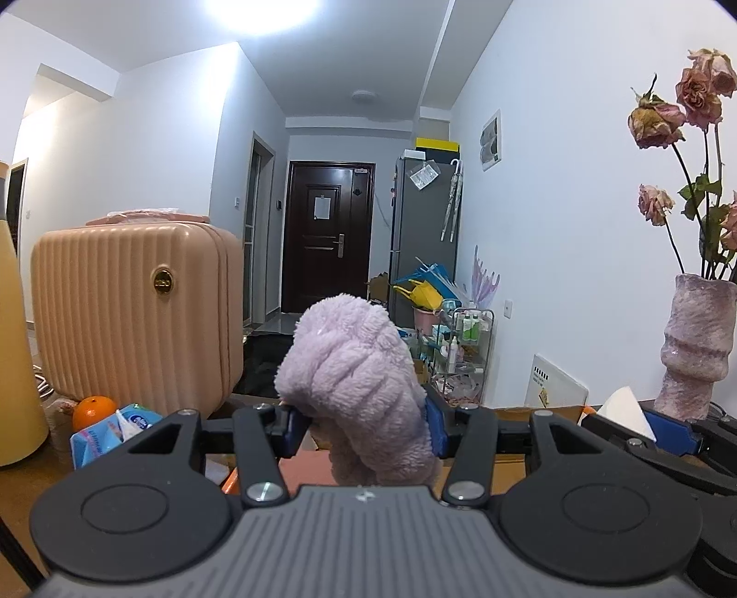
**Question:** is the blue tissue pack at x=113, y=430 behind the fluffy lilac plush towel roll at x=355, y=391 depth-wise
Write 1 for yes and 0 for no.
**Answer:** 1

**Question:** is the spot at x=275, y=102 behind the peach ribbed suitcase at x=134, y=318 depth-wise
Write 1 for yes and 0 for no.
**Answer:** 1

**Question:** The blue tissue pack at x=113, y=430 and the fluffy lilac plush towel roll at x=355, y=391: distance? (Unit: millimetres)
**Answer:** 284 mm

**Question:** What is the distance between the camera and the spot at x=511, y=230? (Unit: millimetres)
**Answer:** 1696 mm

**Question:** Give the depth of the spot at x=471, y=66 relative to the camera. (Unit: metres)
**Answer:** 2.200 m

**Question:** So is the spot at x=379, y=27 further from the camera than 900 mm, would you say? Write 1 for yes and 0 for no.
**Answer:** 1

